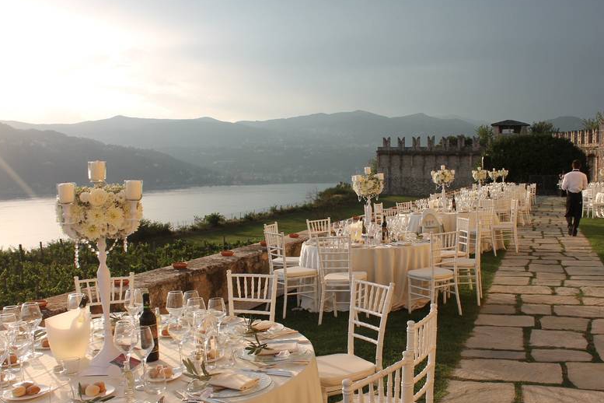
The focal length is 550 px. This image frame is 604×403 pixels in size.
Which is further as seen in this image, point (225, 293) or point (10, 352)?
point (225, 293)

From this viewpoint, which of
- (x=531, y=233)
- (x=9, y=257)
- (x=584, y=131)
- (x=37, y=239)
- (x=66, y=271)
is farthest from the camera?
(x=584, y=131)

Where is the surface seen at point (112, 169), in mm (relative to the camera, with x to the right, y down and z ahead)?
(-13232, -2197, 39413)

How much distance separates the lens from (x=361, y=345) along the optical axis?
4801mm

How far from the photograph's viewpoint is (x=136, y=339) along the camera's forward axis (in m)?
2.58

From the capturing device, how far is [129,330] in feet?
8.38

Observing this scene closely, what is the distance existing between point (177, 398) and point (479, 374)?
2.67m

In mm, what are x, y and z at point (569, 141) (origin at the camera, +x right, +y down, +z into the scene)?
(16987, -3781, 34326)

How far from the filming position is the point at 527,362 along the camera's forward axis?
427 cm

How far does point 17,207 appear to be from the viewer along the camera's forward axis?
78.9 feet

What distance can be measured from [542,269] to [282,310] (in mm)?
4127

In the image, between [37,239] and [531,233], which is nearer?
[531,233]

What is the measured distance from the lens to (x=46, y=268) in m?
8.28

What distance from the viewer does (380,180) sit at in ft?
25.3

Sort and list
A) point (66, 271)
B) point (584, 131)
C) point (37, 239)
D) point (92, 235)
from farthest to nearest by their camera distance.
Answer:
point (584, 131)
point (37, 239)
point (66, 271)
point (92, 235)

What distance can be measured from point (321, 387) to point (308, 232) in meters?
5.12

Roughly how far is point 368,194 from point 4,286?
4.84 metres

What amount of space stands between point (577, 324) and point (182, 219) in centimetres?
1636

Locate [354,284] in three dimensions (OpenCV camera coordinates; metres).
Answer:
(0.34, 0.54, 3.59)

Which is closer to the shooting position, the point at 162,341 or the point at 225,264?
the point at 162,341

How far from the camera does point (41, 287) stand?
6.95 meters

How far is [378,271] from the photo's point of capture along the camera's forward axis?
625 cm

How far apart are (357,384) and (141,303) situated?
155 cm
